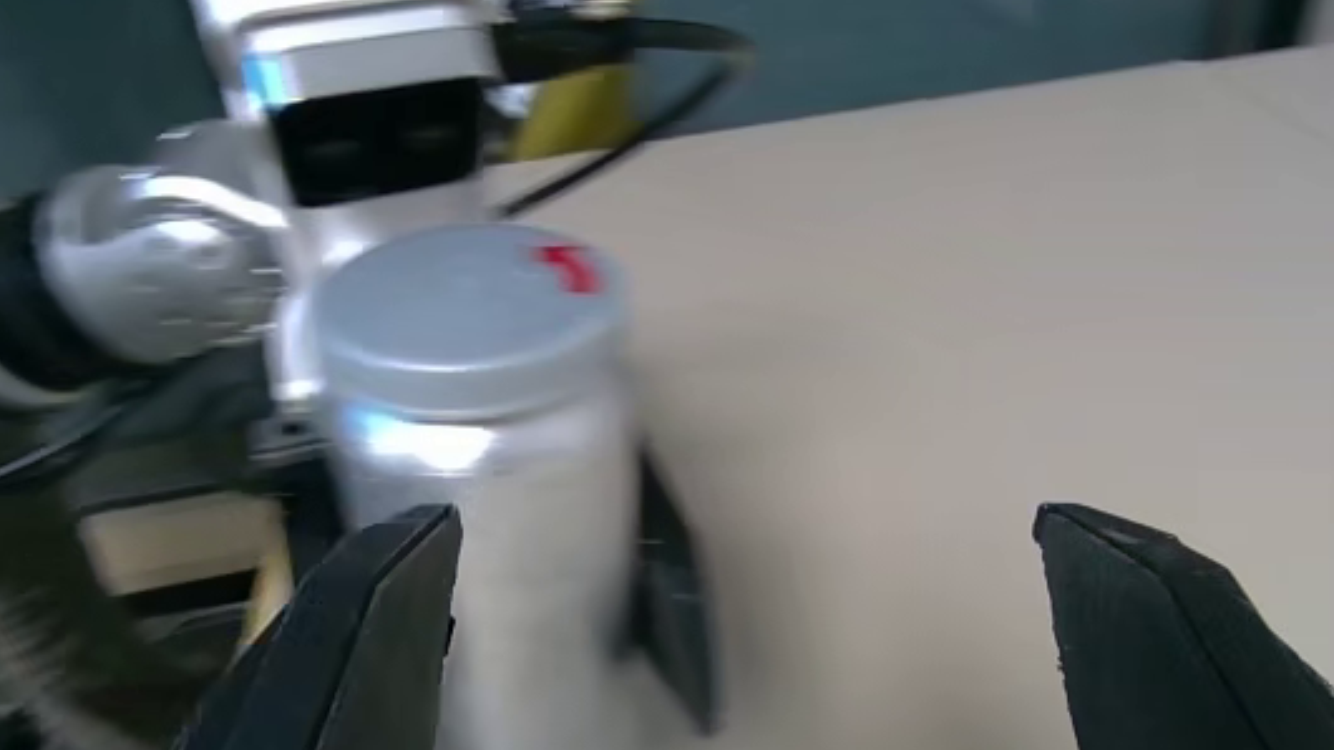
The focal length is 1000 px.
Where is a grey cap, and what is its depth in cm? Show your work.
Location: (469, 320)
Edges: (315, 322), (622, 322)
Apparent size = 622 - 315 = 307 px
True size ≈ 4.5 cm
Depth = focal length * true size / apparent size = 1000 * 4.5 / 307 = 14.7 cm
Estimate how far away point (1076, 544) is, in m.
0.114
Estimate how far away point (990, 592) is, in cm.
32.1
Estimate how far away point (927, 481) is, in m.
0.367
